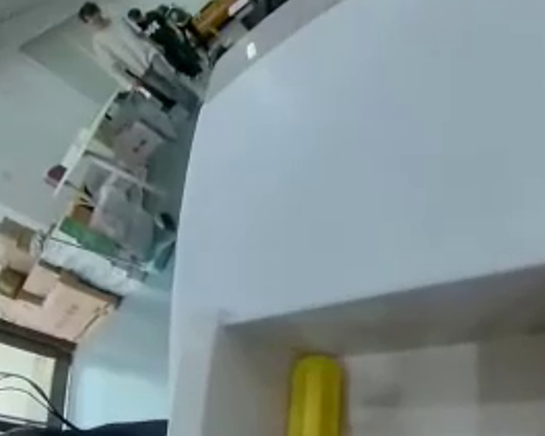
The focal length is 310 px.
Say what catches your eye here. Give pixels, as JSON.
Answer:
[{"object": "screwdriver", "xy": [314, 422]}]

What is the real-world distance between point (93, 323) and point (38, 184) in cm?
231.2

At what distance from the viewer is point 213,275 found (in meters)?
0.242

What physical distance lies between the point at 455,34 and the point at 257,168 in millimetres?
194

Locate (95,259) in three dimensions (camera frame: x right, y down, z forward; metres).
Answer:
(-0.995, 0.189, 1.670)

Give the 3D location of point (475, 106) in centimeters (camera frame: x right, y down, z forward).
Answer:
(11.6, -7.3, 16.7)

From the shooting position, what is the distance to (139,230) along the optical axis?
1.900 meters

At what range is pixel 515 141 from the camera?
138 mm

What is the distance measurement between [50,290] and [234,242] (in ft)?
6.557

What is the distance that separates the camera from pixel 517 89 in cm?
15.4

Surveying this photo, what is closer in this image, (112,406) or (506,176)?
(506,176)

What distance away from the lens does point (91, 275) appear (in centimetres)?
173.5

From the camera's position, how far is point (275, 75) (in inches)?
14.72

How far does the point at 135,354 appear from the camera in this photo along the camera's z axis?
4.776 ft

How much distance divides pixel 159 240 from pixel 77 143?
1.057m

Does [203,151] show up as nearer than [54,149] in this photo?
Yes

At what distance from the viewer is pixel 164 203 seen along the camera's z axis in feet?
7.379

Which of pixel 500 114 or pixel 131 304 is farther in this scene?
pixel 131 304
